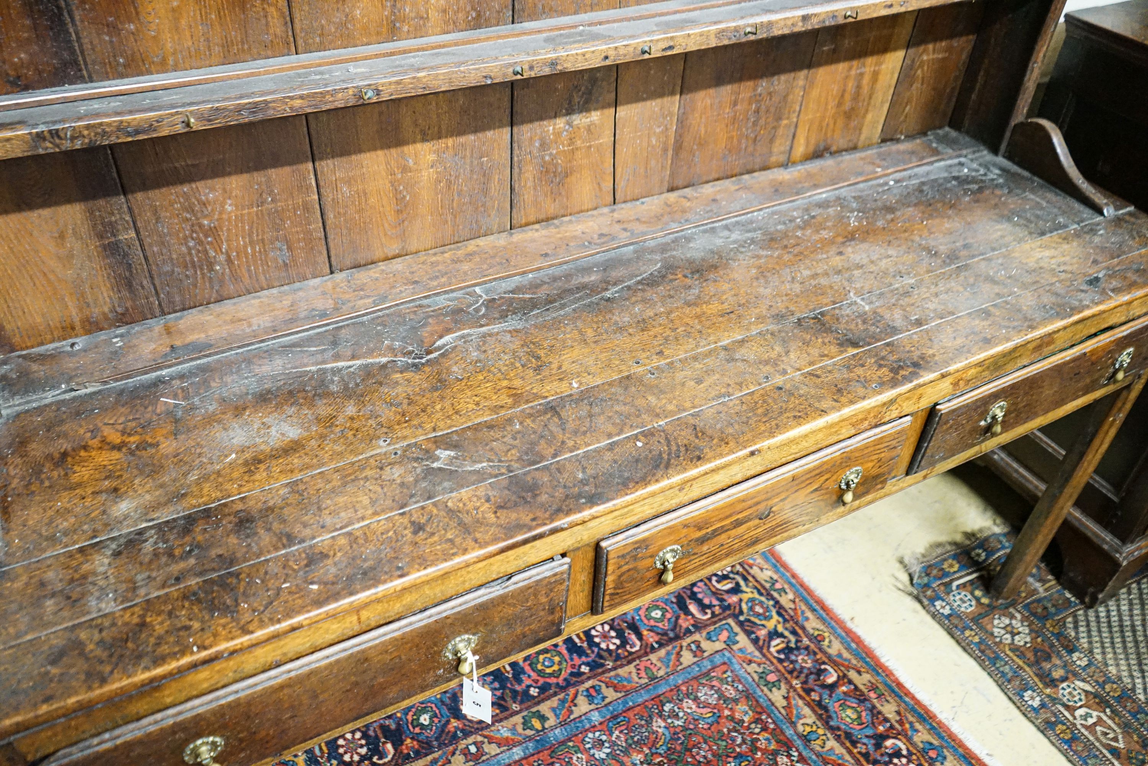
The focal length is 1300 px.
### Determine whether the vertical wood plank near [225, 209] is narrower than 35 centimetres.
yep

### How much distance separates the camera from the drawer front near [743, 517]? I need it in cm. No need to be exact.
about 151 centimetres

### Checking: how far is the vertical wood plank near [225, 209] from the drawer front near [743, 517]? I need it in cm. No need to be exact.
about 70 centimetres

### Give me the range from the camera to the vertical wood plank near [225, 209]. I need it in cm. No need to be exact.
about 150 centimetres

